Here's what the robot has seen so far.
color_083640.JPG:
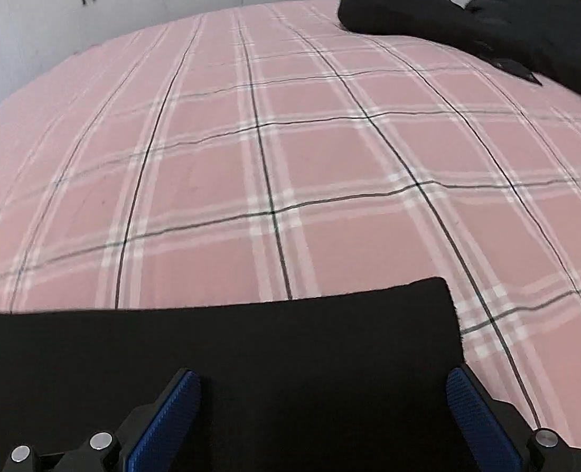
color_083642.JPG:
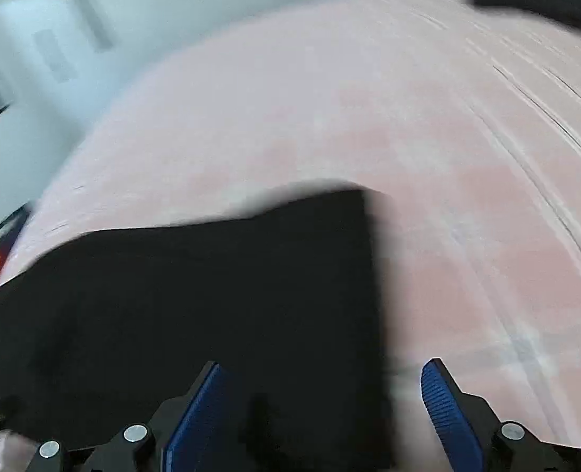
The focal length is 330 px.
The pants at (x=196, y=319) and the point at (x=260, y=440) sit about 88 millimetres from each other.
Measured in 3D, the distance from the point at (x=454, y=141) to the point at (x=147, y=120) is 548 millimetres.
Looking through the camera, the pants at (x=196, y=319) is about 198 millimetres away.
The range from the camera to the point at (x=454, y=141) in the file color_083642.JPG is 248 millimetres.
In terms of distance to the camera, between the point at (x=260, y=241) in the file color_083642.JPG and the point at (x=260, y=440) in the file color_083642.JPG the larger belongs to the point at (x=260, y=241) in the file color_083642.JPG.
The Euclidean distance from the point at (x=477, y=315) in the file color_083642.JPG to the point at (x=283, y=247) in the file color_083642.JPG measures 129 millimetres.
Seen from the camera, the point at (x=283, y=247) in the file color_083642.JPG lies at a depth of 218 millimetres.
